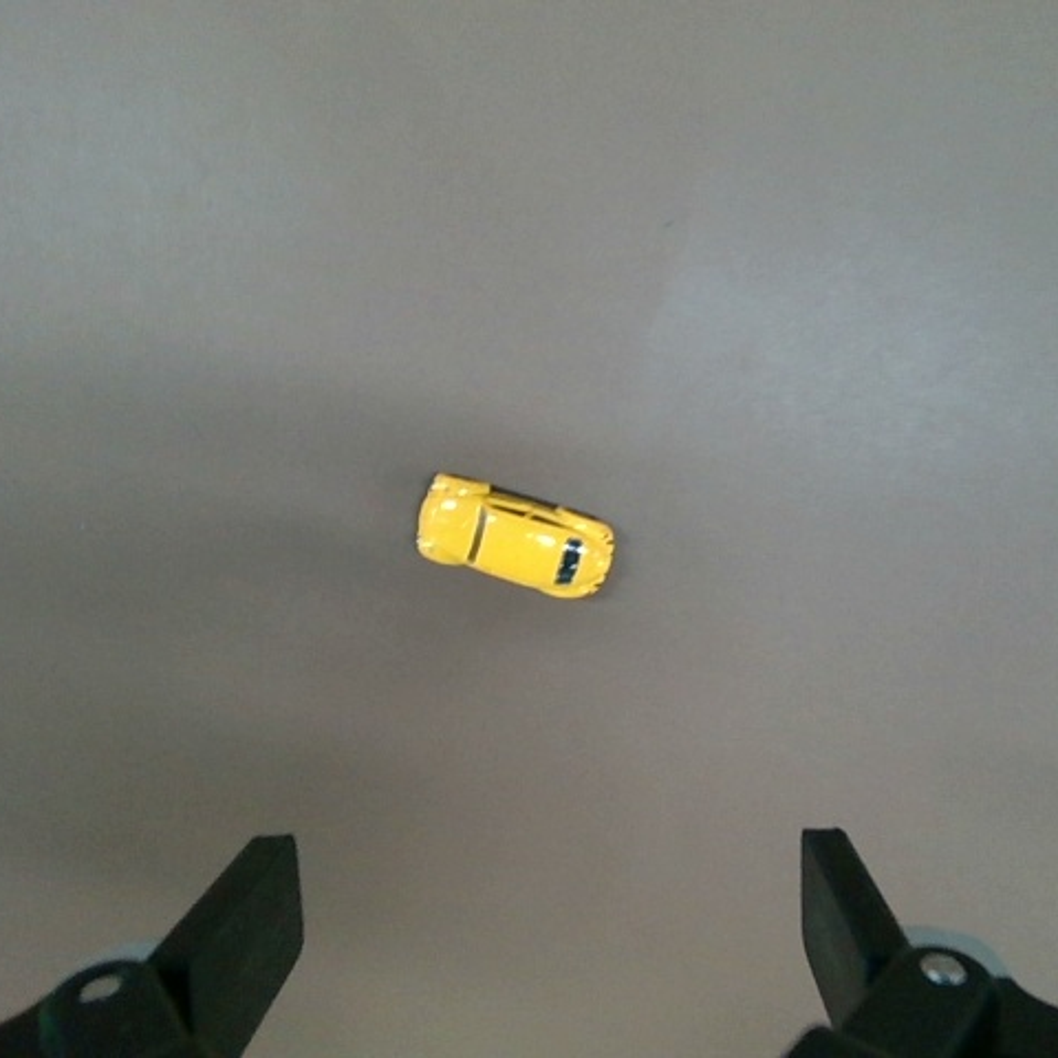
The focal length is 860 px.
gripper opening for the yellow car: 1.7 inches
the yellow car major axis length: 4.0 inches
